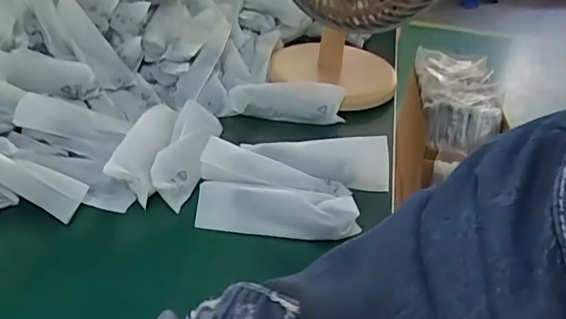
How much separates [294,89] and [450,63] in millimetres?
1289

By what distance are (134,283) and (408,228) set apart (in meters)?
0.391

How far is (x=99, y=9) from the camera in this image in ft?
2.211

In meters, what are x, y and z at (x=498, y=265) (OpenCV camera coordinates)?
(0.082, 0.040, 0.196)

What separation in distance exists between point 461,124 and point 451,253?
1237mm

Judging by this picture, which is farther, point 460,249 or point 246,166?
point 246,166

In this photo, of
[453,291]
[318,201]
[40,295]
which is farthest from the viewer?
[40,295]

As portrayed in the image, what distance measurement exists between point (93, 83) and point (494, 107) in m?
1.160

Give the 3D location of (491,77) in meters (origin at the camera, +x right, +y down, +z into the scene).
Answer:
(0.647, -0.255, 1.600)

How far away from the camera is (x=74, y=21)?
2.161 ft

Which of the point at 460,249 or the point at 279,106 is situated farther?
the point at 279,106

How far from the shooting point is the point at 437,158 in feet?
3.841

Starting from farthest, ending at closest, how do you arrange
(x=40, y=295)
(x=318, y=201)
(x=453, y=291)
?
(x=40, y=295), (x=318, y=201), (x=453, y=291)

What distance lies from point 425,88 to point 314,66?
0.882 m

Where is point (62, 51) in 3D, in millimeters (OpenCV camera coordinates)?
(-283, -139, 660)

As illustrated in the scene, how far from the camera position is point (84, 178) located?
0.506 metres

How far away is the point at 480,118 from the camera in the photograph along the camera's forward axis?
1404mm

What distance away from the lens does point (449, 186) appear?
0.796 ft

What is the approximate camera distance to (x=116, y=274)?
543mm

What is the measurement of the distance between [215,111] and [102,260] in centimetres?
23.0

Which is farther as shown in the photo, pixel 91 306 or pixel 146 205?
pixel 91 306

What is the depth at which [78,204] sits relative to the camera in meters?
0.487

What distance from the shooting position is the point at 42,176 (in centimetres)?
48.3
